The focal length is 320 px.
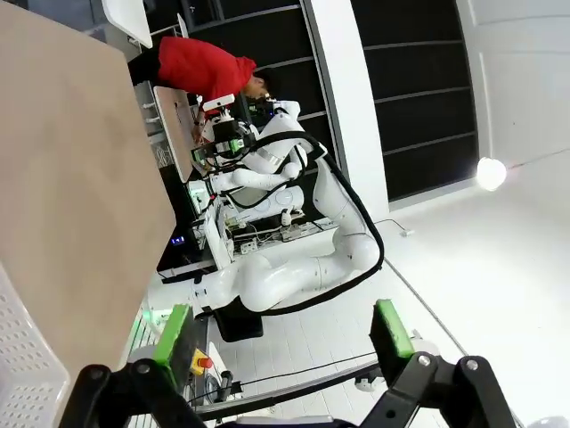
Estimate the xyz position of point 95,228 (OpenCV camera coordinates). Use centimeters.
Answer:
(-32.6, 1.5, 49.6)

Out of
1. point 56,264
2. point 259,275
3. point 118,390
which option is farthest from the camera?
point 259,275

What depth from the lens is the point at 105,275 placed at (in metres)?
0.486

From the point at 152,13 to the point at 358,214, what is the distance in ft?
14.592

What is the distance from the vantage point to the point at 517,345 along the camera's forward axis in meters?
2.340

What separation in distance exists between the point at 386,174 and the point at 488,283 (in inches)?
97.58

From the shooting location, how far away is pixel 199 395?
100.1 cm

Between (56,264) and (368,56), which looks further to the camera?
(368,56)

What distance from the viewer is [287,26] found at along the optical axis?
394.7cm

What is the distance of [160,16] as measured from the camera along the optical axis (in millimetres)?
3665

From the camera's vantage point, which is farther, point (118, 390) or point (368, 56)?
point (368, 56)

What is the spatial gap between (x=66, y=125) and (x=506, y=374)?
3271 millimetres

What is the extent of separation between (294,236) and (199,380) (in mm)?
4363

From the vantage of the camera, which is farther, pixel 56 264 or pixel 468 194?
pixel 468 194

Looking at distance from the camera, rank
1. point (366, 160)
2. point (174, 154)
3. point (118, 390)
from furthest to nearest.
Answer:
point (366, 160), point (174, 154), point (118, 390)

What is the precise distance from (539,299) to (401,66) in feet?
12.402

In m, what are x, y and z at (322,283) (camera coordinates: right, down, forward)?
(0.118, 0.190, 0.955)

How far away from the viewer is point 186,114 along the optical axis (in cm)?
239.8

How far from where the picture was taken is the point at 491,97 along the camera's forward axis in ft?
14.641

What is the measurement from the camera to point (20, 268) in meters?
0.281

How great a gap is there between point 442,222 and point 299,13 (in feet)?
12.320

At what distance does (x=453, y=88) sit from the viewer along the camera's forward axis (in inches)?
184.76

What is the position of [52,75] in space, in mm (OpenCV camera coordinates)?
(-396, -247, 411)
